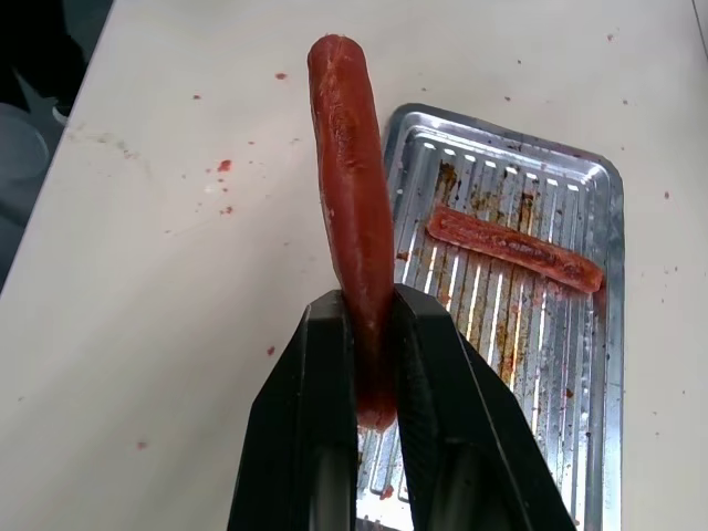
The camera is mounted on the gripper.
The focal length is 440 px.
Depth reading at the point at [48, 297]?
Answer:
About 0.211 m.
What's the distance from my viewpoint to the point at [259, 176]?
Answer:
About 0.244 m.
Compare the depth of the point at [450, 187] and the point at [549, 18]. Which is farther?
Answer:
The point at [549, 18].
How far from the camera would you say the point at [483, 181] is?
Answer:
About 0.252 m.
Which is farther out, the point at [340, 102] or the point at [625, 122]?
Answer:
The point at [625, 122].
